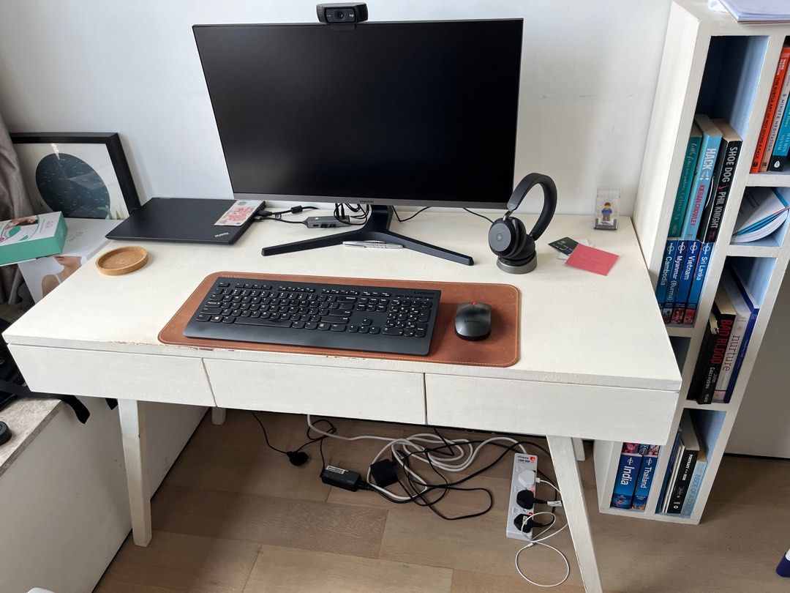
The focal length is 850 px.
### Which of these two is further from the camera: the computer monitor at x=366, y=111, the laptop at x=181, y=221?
laptop

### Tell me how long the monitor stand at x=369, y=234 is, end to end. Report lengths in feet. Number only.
1.4

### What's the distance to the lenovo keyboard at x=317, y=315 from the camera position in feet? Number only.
5.0

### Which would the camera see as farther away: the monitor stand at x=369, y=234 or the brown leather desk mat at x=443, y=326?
monitor stand

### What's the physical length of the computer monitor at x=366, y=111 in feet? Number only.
1.9

